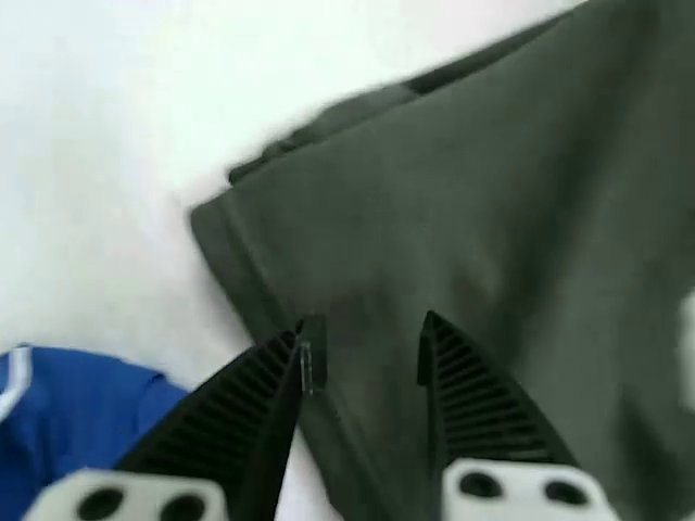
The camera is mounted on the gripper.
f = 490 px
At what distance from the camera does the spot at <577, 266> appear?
The depth is 160 millimetres.
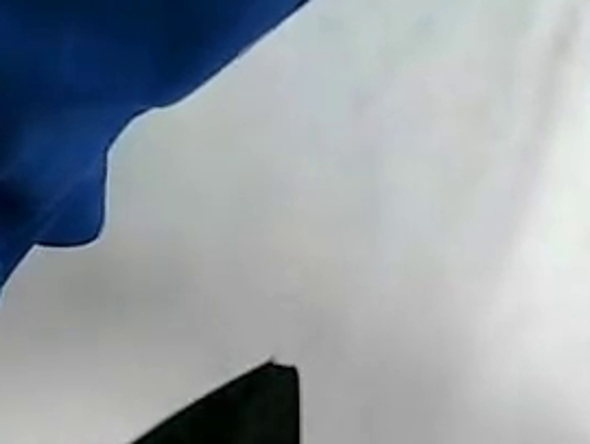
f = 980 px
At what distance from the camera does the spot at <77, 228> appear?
The depth is 195 millimetres.
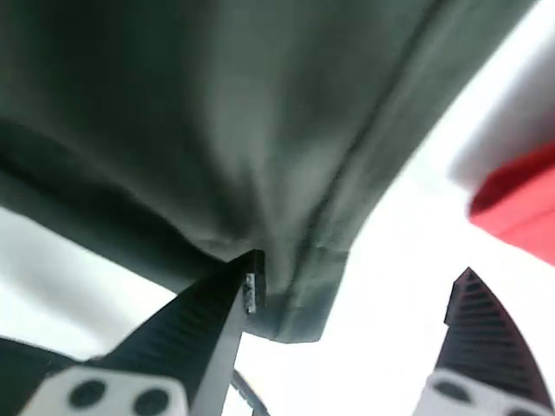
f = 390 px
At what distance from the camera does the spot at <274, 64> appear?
The depth is 106 millimetres.
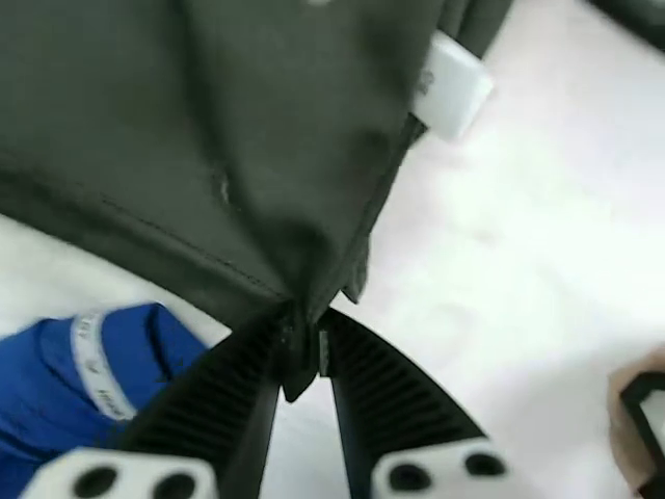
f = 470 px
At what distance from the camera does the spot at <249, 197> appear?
The depth is 158 millimetres.
